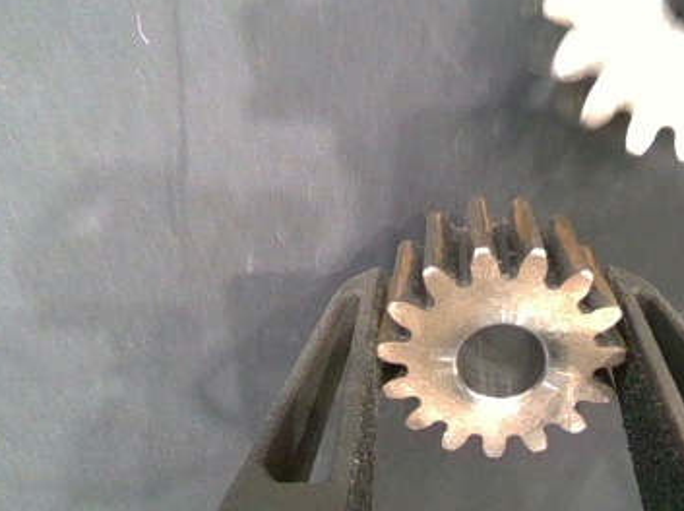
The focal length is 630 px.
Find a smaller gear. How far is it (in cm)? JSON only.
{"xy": [493, 366], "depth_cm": 11.4}
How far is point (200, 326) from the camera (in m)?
0.152
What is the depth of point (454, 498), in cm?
17.3
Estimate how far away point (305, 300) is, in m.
0.150
